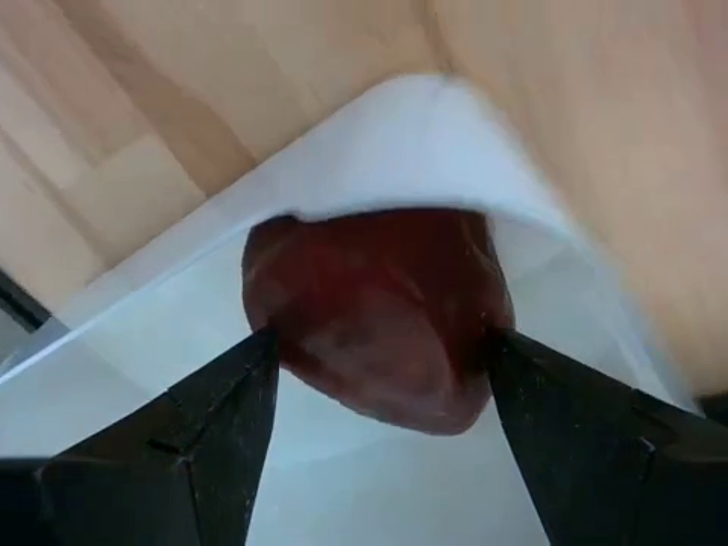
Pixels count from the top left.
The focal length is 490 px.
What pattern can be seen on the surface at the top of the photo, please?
Wood grain with joined strips
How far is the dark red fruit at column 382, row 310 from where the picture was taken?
about 9.9 cm
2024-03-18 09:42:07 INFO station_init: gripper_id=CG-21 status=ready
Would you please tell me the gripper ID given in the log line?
The gripper ID in the log line is CG-21.
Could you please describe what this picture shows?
A shiny, dark red, rounded object sits between two black gripper fingers at a pale plastic container resting on a light brown surface.
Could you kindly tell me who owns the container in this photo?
Sorry, the photo can't show that.
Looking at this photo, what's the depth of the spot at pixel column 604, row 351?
about 17.0 cm
